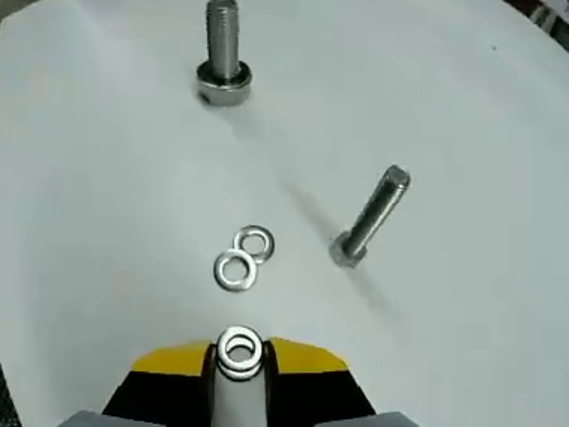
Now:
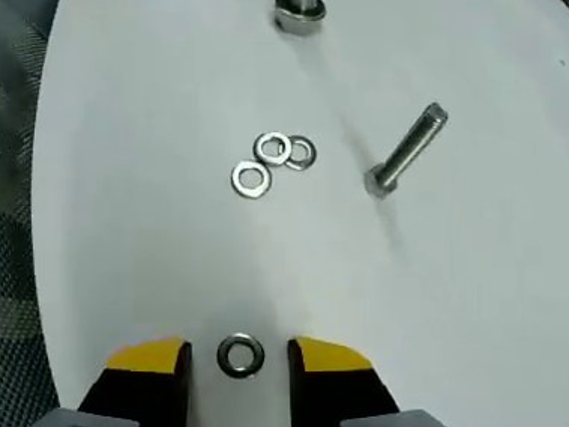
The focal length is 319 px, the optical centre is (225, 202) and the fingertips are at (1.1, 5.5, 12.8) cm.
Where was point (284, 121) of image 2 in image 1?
[233, 210]
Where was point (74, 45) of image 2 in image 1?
[3, 156]
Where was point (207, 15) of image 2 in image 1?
[130, 102]
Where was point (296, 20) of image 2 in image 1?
[223, 91]
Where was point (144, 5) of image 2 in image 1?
[66, 101]
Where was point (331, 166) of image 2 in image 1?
[296, 248]
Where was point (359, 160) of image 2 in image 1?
[321, 233]
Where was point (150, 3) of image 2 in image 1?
[72, 98]
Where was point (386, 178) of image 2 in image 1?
[354, 247]
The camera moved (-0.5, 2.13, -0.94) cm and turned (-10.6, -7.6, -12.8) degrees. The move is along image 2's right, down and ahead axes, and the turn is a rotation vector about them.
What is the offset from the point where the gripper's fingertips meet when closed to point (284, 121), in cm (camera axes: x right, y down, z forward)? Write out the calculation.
Same point in image 1: (233, 210)
Lens distortion: too large to triangulate
Depth by eye: about 16.6 cm
Right of the camera: about 3.2 cm
Down from the camera: about -4.4 cm
Offset = (right, down, depth) - fingertips = (3.2, -4.4, 16.6) - (1.1, 5.5, 12.8) = (2.1, -9.9, 3.8) cm
Would closing now pinch that exact spot? no
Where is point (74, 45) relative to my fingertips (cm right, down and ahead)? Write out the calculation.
Same point in image 1: (3, 156)
Lens distortion: too large to triangulate
Depth by eye: about 20.2 cm
Right of the camera: about -11.6 cm
Down from the camera: about -12.0 cm
Offset = (right, down, depth) - fingertips = (-11.6, -12.0, 20.2) - (1.1, 5.5, 12.8) = (-12.7, -17.5, 7.4) cm
Would closing now pinch that exact spot? no
